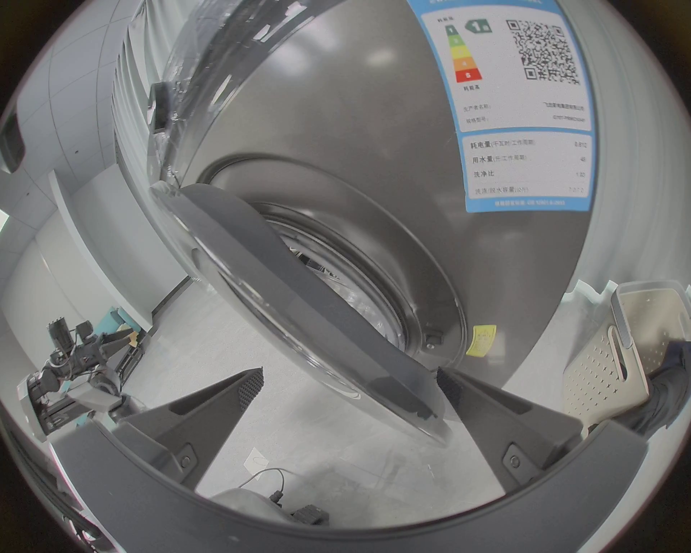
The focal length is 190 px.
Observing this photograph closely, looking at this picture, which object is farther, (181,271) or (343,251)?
(181,271)

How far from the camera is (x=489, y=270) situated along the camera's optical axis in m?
0.098

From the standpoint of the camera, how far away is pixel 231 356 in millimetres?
982

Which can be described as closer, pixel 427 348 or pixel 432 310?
pixel 432 310

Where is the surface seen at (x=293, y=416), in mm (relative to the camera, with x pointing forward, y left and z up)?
(595, 197, -530)

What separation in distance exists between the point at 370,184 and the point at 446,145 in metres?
0.045

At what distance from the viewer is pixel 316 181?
0.382 ft

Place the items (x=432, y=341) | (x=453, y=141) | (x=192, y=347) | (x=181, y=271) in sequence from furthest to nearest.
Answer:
(x=181, y=271), (x=192, y=347), (x=432, y=341), (x=453, y=141)

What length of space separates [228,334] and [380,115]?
1475 mm

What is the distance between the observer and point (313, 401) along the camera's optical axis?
62.2cm

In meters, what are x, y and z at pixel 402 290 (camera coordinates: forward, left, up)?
(0.159, -0.050, -0.012)

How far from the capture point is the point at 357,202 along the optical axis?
114 mm

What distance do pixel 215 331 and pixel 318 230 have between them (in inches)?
62.29

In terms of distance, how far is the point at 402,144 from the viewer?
0.250 feet

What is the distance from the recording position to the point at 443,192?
0.083 metres

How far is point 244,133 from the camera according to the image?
0.105m

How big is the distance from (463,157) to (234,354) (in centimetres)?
129.0

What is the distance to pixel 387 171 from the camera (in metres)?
0.089

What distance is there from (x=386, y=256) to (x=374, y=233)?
2.1 centimetres

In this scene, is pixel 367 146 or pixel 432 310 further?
pixel 432 310

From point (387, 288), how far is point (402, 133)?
0.410ft

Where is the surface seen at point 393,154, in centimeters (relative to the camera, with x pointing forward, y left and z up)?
(8.1, -2.4, 6.0)

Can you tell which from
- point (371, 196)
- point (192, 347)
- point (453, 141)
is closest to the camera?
point (453, 141)
